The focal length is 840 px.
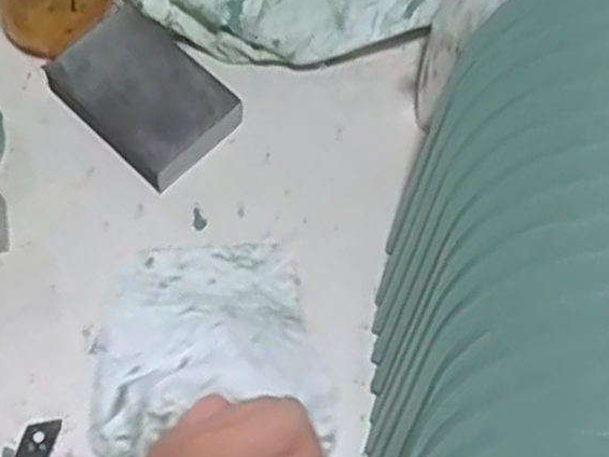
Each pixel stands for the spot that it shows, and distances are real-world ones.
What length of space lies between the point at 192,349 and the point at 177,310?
2.6 cm

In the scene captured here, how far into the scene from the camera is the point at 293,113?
516mm

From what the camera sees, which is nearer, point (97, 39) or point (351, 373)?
point (351, 373)

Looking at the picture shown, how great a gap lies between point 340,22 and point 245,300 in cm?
18.3

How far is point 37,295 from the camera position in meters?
0.449

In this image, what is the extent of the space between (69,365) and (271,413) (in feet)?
0.447

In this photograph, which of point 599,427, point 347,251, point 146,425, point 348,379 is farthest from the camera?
point 347,251

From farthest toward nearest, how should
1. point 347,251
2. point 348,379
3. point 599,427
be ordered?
point 347,251, point 348,379, point 599,427

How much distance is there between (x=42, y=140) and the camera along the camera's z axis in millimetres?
491

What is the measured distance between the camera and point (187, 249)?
0.464 m

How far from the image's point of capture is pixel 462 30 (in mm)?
433

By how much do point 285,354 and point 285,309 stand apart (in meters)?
0.038

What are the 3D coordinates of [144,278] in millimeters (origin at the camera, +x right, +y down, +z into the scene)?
(-87, 27, 448)

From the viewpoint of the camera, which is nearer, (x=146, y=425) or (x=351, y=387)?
(x=146, y=425)

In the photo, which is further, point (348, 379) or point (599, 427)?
point (348, 379)

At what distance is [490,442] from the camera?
12.85 inches

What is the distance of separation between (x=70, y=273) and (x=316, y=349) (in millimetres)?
143

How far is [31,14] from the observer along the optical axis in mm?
466

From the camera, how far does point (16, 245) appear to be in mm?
459

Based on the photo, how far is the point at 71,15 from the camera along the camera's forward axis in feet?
1.562

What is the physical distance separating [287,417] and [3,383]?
6.63 inches

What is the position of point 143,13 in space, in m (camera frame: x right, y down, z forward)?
(-0.098, -0.131, 0.506)

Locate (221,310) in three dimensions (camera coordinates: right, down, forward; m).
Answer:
(-0.044, 0.043, 0.437)
